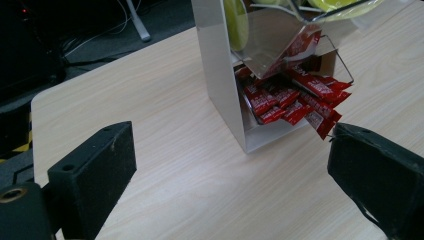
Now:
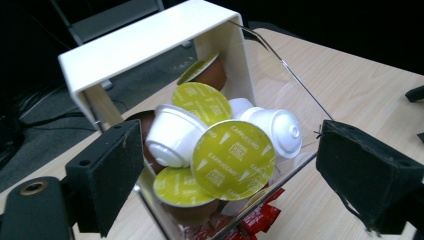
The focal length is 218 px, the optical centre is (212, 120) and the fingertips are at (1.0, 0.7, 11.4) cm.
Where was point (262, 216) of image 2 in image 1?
[330, 92]
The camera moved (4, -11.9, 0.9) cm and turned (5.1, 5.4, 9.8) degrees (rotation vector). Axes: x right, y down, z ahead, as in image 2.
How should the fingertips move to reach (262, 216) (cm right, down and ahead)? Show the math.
Match in image 1: (330, 92)
Lens distortion: small
Corrected for the turn = (330, 92) rotated by (-5.1, -5.4, -9.8) degrees = (299, 95)
Disparity in y = 95 - 216 = -121 px
Pixels from centre = 95 - 120 = -25 px
Depth = (focal length × move down - pixels from centre × move ahead) / disparity = (218 × (-11.9) - (-25) × 0.9) / (-121) = (-2594.2 - (-22.5)) / (-121) = -2571.7 / (-121) = 21.3 cm
Right of the camera = (x - centre x) × depth / focal length = (262 - 212) × 21.3 / 218 = 4.9 cm
Down from the camera = (y - centre y) × depth / focal length = (216 - 120) × 21.3 / 218 = 9.4 cm
Offset = (right, down, depth) - fingertips = (4.9, 9.4, 21.3) - (1.0, 0.7, 11.4) = (3.9, 8.7, 9.9) cm
If I closed now, would that point be between the fingertips? no
